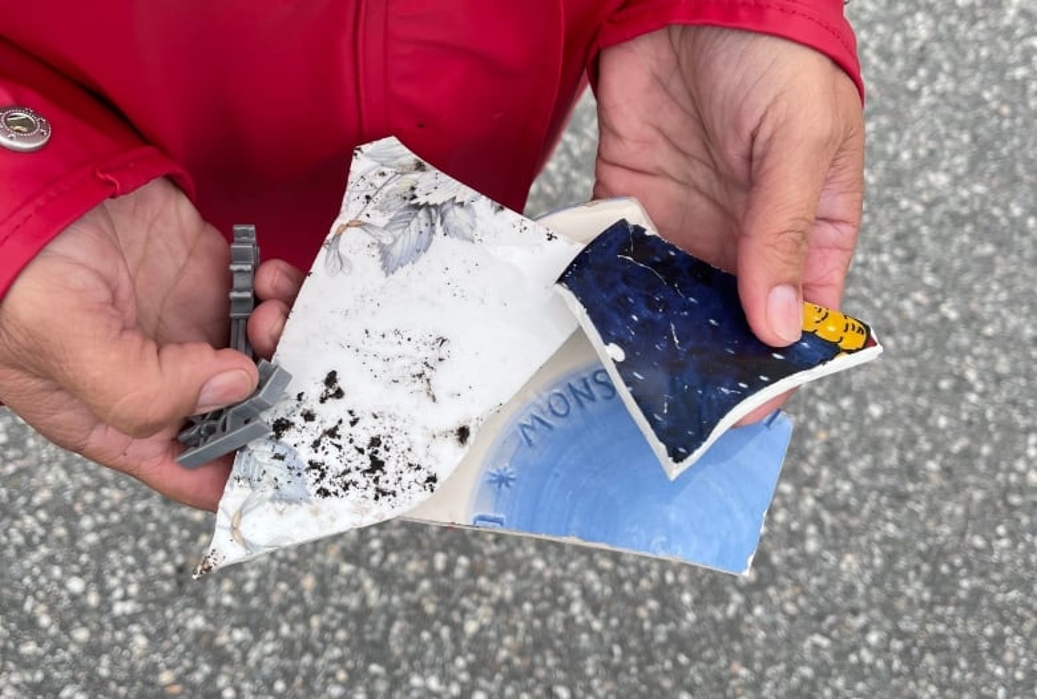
how long is the broken ceramic shard at (394, 354)
Report lengths in inches. Just the number.
=> 5.9
how far is the broken ceramic shard at (394, 354) from the dark blue painted fragment at (678, 335) in real life
Report lengths in inches. Just the number.
=> 3.6
